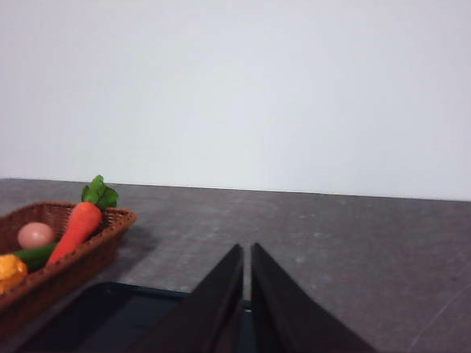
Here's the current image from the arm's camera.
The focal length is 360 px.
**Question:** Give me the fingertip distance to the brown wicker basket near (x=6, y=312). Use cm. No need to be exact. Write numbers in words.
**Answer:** thirty-five centimetres

